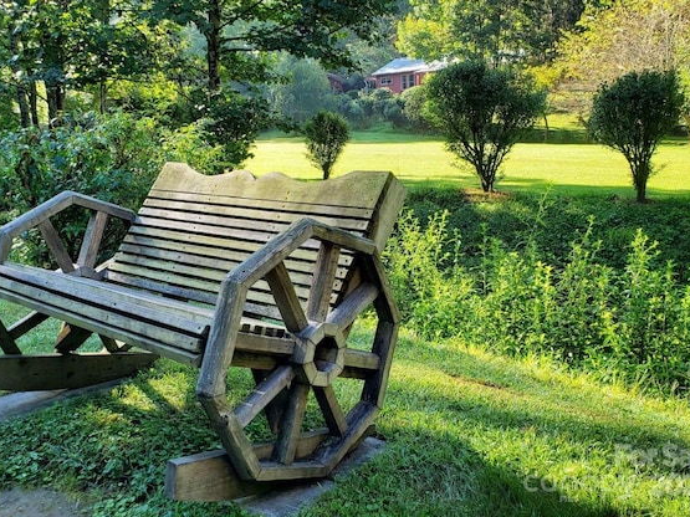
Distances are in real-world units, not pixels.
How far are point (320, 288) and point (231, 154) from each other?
9.02 m

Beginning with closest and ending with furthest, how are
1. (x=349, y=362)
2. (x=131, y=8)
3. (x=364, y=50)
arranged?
(x=349, y=362)
(x=131, y=8)
(x=364, y=50)

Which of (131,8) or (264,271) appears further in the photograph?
(131,8)

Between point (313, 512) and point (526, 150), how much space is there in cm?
2098

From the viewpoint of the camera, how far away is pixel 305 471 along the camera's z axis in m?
2.47

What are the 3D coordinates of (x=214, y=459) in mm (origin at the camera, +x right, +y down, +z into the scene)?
(-446, 687, 2159)

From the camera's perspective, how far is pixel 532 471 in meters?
2.67

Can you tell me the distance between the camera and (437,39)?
115 feet

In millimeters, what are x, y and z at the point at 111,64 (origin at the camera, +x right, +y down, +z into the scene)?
(-3819, -3180, 10316)

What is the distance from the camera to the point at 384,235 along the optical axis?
2.86m

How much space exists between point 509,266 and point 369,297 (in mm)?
3381

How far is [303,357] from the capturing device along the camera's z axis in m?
2.35

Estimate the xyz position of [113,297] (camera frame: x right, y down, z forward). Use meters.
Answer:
(-0.93, 0.16, 2.53)

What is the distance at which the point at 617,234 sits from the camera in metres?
9.59

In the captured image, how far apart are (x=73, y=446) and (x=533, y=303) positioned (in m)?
3.98

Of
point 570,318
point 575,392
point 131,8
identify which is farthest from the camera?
point 131,8

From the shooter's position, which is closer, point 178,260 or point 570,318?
point 178,260

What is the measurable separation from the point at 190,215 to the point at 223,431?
6.10ft

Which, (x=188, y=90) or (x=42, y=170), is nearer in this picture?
(x=42, y=170)

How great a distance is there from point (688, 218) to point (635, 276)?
19.2 feet

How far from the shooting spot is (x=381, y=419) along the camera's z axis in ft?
10.7

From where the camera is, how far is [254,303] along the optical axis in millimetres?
2985

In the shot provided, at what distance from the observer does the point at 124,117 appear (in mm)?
6690
